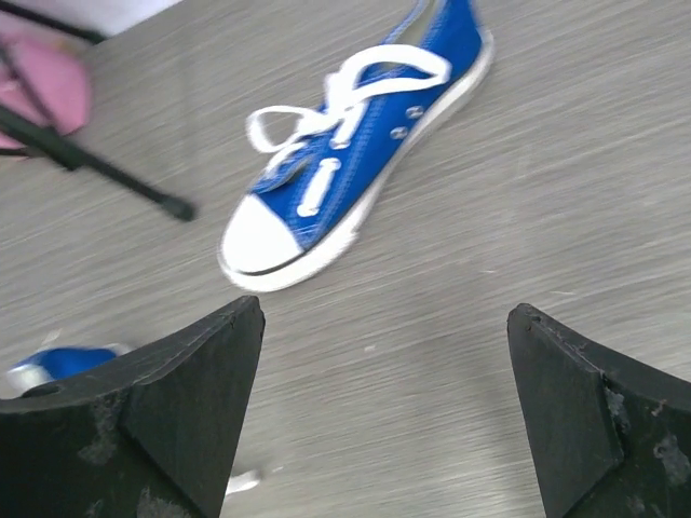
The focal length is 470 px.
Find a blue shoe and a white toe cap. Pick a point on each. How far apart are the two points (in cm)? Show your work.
Blue shoe: at (54, 364), depth ≈ 32.7 cm
White toe cap: at (260, 247), depth ≈ 32.1 cm
Difference in the image plane ≈ 17.0 cm
Depth difference = 32.7 − 32.1 = 0.6 cm
Straight-line distance = √(difference in the image plane² + depth difference²) = √(17.0² + 0.6²) = 17.0 cm
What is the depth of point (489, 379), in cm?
28.7
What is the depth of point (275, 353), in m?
0.335
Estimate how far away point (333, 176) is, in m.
0.315
